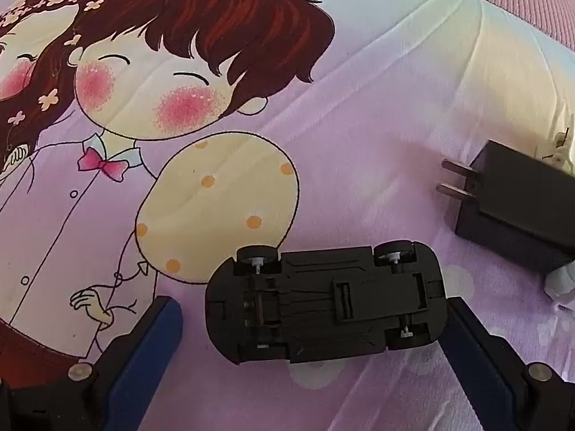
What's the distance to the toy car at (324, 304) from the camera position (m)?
I'd say 0.100 meters.
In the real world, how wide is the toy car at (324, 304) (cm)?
Roughly 3.3 centimeters.
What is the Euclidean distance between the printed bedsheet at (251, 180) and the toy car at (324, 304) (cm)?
Close to 5.8 centimeters.
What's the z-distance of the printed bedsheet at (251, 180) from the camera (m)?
Looks like 0.134 meters.
